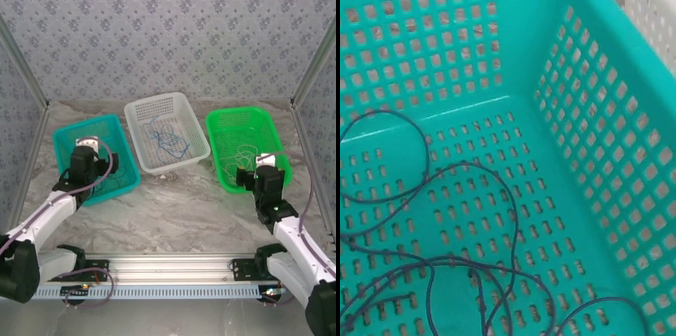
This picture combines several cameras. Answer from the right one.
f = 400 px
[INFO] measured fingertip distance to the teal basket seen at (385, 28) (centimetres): 20.0
